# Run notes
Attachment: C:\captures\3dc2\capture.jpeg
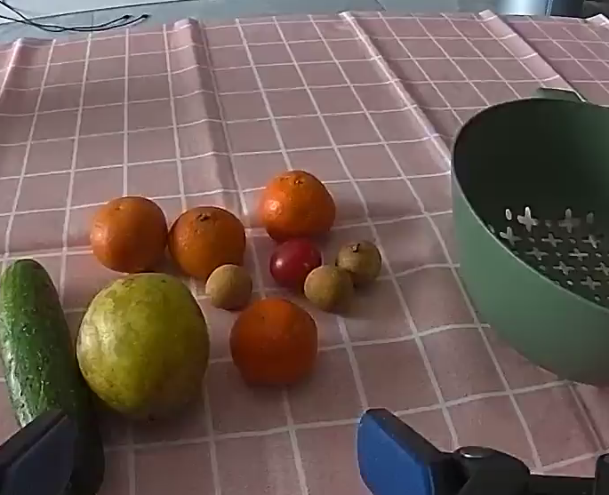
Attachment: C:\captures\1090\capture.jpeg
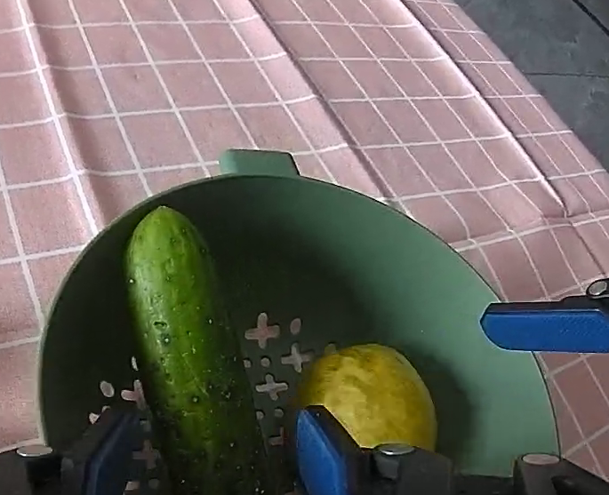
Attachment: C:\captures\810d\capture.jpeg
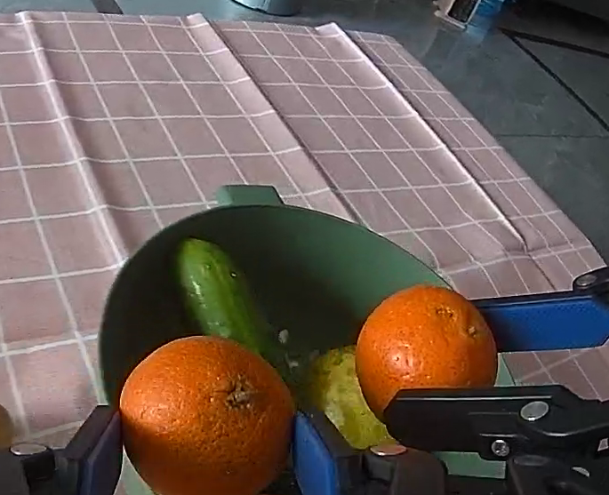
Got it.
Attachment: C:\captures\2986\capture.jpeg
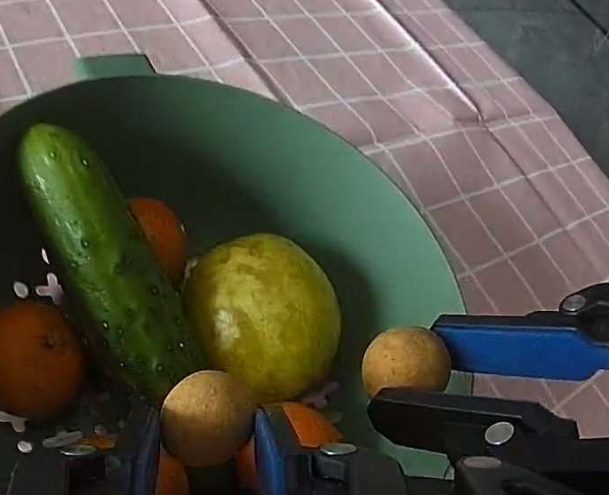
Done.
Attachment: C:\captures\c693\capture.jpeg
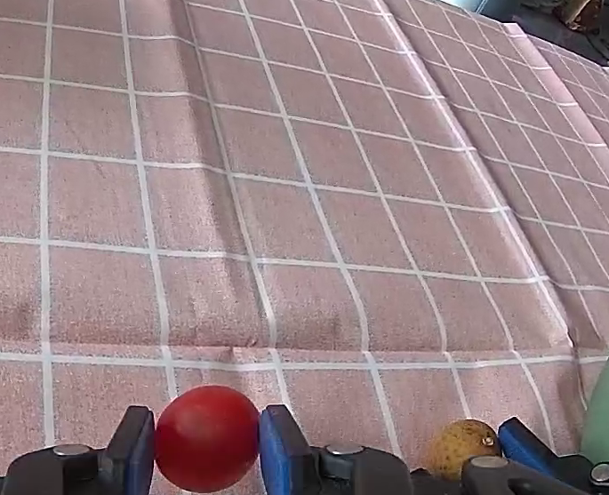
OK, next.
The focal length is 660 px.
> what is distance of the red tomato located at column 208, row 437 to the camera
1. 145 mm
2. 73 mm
1
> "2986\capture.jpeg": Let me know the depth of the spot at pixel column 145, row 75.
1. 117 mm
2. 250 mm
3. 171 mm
2
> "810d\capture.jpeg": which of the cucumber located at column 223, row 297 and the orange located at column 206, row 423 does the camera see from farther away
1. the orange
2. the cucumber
2
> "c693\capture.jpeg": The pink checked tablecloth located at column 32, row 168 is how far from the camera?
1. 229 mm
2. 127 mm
1
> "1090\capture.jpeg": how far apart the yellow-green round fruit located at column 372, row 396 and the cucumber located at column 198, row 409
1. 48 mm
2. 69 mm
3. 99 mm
2
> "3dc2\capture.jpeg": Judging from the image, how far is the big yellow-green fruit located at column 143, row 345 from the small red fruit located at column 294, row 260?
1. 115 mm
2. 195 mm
1
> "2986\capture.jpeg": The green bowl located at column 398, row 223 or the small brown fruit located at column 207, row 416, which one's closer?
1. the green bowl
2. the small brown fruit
2
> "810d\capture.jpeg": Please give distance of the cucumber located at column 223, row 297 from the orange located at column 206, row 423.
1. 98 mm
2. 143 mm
2
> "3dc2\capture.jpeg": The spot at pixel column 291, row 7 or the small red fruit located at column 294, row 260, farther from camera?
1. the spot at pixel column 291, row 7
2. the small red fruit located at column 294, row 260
1
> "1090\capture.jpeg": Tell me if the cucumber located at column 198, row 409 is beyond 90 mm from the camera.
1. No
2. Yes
2
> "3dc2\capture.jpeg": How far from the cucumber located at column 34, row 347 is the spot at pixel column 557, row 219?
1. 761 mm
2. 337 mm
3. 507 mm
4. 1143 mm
2
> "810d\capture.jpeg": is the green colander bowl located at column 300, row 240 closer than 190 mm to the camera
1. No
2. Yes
1
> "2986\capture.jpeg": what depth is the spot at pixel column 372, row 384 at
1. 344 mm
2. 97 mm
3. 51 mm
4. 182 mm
4
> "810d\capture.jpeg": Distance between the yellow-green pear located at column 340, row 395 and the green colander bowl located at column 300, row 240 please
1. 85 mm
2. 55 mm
1
